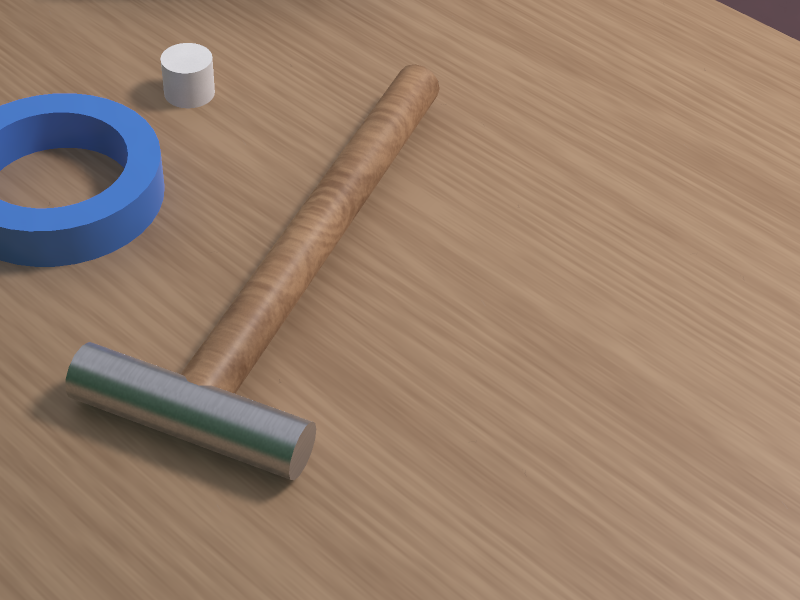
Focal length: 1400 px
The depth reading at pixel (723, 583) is 579 millimetres.
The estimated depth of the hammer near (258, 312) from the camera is 644 millimetres.
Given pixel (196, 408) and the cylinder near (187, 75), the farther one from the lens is the cylinder near (187, 75).
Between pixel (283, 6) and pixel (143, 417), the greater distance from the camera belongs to pixel (283, 6).
